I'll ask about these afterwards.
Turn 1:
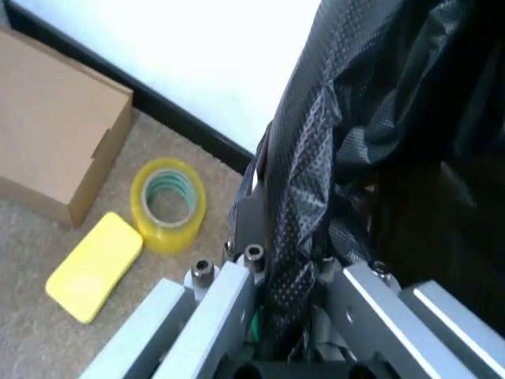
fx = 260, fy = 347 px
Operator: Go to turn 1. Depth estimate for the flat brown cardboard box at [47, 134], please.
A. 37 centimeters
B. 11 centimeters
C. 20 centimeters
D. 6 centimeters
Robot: A
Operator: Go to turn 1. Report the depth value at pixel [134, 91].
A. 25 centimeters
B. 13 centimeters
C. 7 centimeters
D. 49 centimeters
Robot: D
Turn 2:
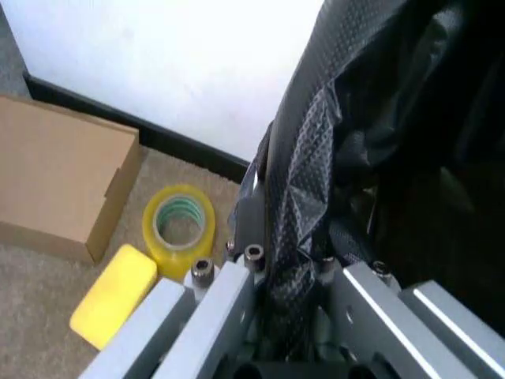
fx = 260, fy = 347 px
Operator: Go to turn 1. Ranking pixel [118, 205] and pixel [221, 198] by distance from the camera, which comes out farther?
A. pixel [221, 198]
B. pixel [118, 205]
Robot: A
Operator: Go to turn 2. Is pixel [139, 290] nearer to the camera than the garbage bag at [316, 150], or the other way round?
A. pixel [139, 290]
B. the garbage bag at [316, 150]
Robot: B
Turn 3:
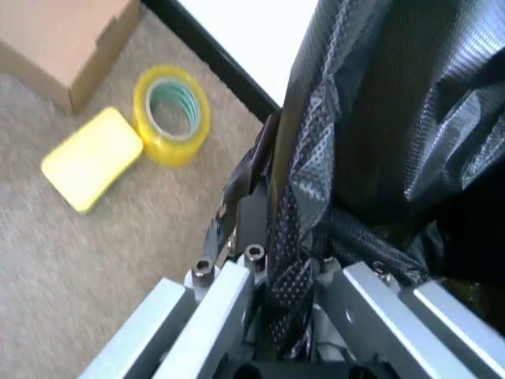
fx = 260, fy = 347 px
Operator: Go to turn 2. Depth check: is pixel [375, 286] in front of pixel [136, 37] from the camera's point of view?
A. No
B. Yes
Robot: B
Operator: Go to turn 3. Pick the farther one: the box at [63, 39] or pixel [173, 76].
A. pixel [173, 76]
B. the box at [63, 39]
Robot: A
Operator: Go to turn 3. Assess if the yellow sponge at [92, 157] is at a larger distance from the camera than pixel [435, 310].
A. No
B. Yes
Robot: B
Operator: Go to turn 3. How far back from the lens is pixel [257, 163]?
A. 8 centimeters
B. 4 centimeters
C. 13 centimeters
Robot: C
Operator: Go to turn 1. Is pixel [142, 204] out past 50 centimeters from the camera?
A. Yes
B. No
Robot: B
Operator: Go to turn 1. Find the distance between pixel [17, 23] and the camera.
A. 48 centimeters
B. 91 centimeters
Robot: A
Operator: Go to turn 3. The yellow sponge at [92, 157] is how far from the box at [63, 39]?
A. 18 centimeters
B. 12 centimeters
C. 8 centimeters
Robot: B
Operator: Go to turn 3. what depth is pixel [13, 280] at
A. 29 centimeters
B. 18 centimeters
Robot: A
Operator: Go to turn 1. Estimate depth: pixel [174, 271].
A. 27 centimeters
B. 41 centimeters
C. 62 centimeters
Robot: B
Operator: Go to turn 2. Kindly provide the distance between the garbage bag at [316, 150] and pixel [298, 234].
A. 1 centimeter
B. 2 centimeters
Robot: B
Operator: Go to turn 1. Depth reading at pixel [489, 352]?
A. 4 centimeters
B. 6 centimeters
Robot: B
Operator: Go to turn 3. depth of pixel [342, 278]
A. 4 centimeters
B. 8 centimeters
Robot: B
